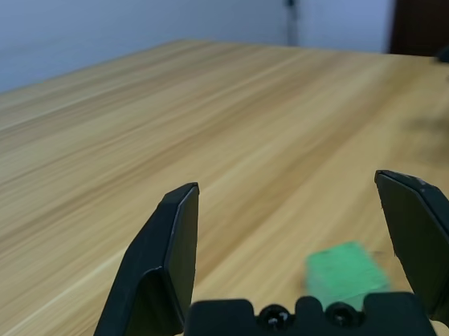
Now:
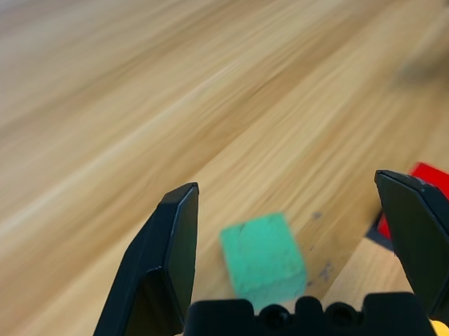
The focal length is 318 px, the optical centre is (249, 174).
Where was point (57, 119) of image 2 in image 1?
[130, 185]
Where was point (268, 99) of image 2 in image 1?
[313, 164]
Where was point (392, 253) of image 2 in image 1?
out of view
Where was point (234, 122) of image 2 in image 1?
[288, 182]
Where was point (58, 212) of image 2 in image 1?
hidden
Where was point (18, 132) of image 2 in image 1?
[97, 196]
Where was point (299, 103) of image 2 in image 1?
[340, 166]
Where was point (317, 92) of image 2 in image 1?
[354, 158]
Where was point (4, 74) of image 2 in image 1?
[80, 153]
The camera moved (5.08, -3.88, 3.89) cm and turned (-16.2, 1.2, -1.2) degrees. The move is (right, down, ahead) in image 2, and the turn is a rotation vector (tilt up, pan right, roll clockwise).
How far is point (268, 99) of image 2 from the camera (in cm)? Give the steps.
In image 1: (313, 164)
Lens distortion: small
Corrected for the turn = (313, 164) rotated by (16.2, -1.2, 1.2) degrees = (310, 72)
Parallax in x = 310 - 268 = 42 px
Pixels from centre = 310 - 249 = 61 px
Depth = (focal length · move right - pixels from centre · move ahead) / parallax = (318 · 5.08 - 61 · 3.89) / 42 = (1615.44 - 237.29) / 42 = 1378.15 / 42 = 32.8 cm
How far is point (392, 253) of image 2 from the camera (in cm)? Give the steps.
In image 1: out of view, so can't triangulate
Depth by eye ≈ 21.1 cm
